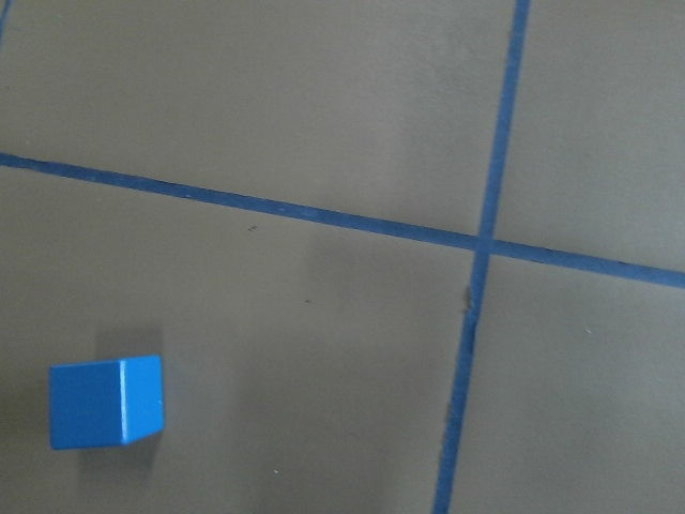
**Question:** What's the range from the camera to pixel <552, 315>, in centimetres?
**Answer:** 32 cm

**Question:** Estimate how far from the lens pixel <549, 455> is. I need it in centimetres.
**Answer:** 31 cm

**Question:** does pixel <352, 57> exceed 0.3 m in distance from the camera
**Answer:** Yep

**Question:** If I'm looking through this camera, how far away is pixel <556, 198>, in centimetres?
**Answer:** 33 cm

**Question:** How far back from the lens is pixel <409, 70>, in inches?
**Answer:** 14 in

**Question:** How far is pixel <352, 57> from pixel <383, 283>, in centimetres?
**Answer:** 17 cm

